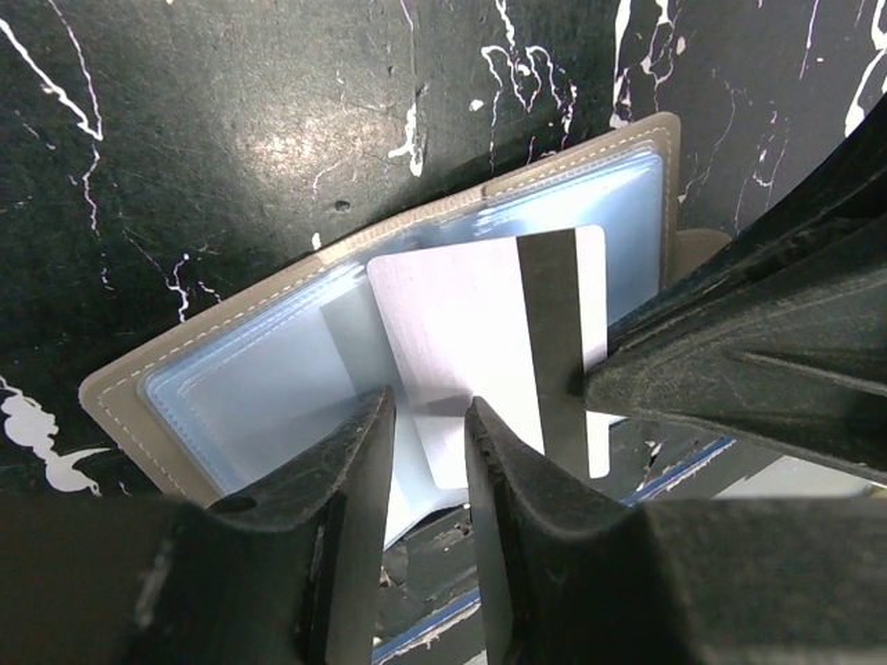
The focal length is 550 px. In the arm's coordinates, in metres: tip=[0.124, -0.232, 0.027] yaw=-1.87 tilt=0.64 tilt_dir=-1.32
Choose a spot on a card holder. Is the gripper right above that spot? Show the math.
Card holder: pixel (251, 374)
Going straight down, the gripper lands at: (427, 405)
Offset right in the image ≈ -0.042 m
Offset up in the image ≈ 0.022 m
Image right, in the arm's axes = (cos(yaw), sin(yaw)) = (cos(-1.87), sin(-1.87)) = (-0.295, -0.956)
Image up, in the arm's axes = (-sin(yaw), cos(yaw)) = (0.956, -0.295)
Move = offset right × image right + offset up × image up = -0.042 × (-0.295, -0.956) + 0.022 × (0.956, -0.295) = (0.033, 0.034) m
Target = tip + move = (0.124, -0.232) + (0.033, 0.034) = (0.157, -0.198) m
Length of the move = √(0.033² + 0.034²) = 0.047 m
Lined up (within 0.02 m)? 0.047 ≥ 0.02, so no
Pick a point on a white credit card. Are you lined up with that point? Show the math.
White credit card: pixel (458, 333)
Going straight down, the gripper lands at: (427, 405)
Offset right in the image ≈ 0.007 m
Offset up in the image ≈ 0.023 m
Image right, in the arm's axes = (cos(yaw), sin(yaw)) = (cos(-1.87), sin(-1.87)) = (-0.295, -0.956)
Image up, in the arm's axes = (-sin(yaw), cos(yaw)) = (0.956, -0.295)
Move = offset right × image right + offset up × image up = 0.007 × (-0.295, -0.956) + 0.023 × (0.956, -0.295) = (0.020, -0.013) m
Target = tip + move = (0.124, -0.232) + (0.020, -0.013) = (0.144, -0.245) m
Length of the move = √(0.020² + (-0.013)²) = 0.024 m
Lined up (within 0.02 m)? 0.024 ≥ 0.02, so no
